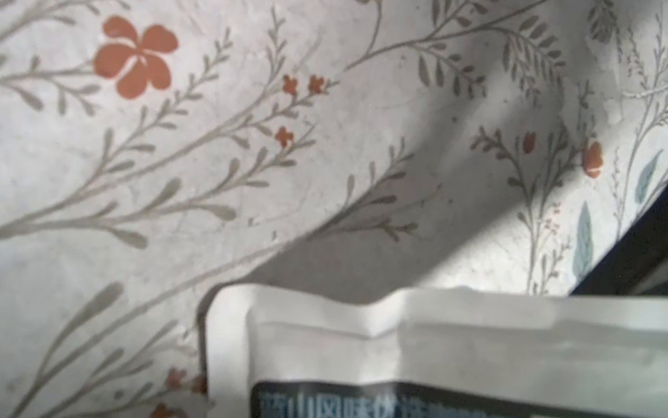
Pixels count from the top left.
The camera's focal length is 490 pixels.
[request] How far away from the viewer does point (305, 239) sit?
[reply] 10.4 centimetres
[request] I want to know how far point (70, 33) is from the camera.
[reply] 7.4 centimetres
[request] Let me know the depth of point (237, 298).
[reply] 9.4 centimetres
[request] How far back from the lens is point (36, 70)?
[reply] 7.2 centimetres
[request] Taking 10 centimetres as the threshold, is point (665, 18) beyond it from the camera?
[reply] yes
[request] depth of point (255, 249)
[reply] 9.7 centimetres
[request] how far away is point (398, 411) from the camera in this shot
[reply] 9.3 centimetres
